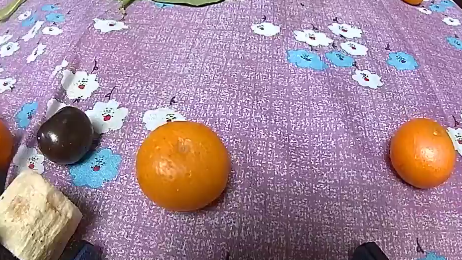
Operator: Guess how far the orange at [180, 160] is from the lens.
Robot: Around 10.7 centimetres.
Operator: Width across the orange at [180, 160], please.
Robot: Around 3.5 centimetres.
